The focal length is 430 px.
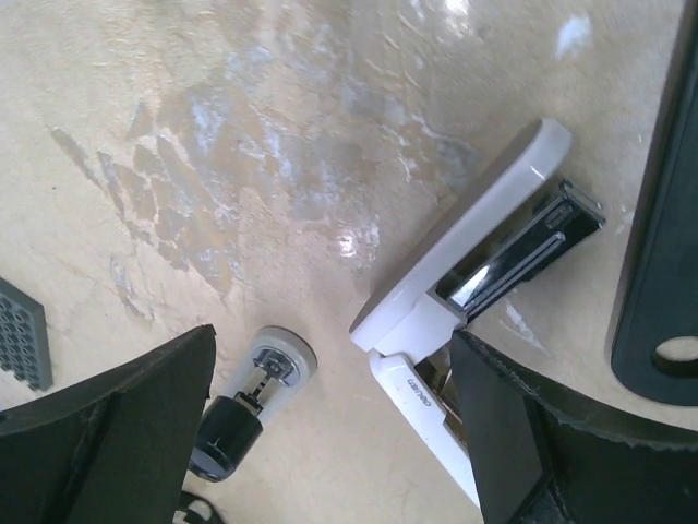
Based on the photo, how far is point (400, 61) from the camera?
0.130 m

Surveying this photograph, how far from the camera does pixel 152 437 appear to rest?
0.098 metres

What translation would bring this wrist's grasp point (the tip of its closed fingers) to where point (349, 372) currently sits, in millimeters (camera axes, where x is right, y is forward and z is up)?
(5, 72, -31)

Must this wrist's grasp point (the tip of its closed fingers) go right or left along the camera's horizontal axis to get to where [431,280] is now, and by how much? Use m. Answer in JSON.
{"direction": "right", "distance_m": 0.032}

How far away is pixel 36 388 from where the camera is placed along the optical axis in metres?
0.380

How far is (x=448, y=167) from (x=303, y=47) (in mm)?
62

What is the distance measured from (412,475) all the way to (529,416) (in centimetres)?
19.3

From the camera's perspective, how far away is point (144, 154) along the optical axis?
7.56 inches

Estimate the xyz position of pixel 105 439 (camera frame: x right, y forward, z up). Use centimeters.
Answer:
(-4.7, 7.9, -3.3)

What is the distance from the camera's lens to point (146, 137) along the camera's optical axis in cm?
18.6

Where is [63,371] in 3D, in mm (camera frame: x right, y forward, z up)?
(-255, 368, -93)

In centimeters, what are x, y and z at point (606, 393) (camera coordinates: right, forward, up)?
(10.0, 16.7, -5.1)

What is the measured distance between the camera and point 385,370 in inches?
6.56

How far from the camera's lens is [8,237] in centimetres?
27.8

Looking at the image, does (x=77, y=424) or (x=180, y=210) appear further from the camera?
(x=180, y=210)

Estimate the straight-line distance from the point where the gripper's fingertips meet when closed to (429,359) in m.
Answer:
0.049

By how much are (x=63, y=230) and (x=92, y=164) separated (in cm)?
6.6

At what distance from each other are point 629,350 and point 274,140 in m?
0.150

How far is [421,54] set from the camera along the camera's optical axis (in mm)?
127

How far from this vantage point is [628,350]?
14.7 centimetres

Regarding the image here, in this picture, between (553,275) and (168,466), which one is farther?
(553,275)

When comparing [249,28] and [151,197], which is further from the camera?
[151,197]

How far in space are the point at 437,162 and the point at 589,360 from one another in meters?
0.097

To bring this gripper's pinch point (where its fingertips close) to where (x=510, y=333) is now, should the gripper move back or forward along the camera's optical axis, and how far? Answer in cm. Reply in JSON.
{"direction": "forward", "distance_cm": 2.1}

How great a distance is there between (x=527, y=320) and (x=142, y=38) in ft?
0.598

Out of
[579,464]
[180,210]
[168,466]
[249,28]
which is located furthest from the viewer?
[180,210]

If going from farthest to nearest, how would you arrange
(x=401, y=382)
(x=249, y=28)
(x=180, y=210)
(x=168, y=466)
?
(x=180, y=210), (x=401, y=382), (x=249, y=28), (x=168, y=466)
